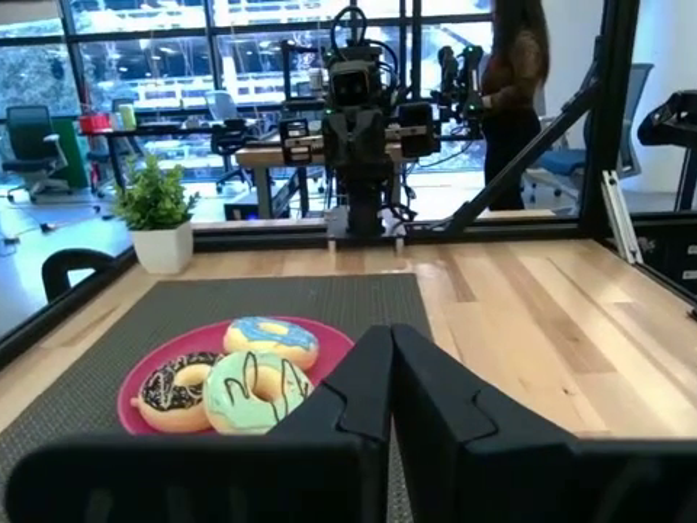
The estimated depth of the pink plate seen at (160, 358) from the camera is 0.42 m.
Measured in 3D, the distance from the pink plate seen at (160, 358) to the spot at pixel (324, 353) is 0.15 m.
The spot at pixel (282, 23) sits 3.63 m from the camera.
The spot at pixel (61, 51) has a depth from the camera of 3.92 m.
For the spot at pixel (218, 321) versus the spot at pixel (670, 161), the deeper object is the spot at pixel (670, 161).
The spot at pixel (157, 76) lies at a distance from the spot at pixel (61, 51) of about 0.90 m.
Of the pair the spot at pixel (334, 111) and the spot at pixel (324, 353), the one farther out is the spot at pixel (334, 111).
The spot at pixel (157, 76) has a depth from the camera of 3.79 m.
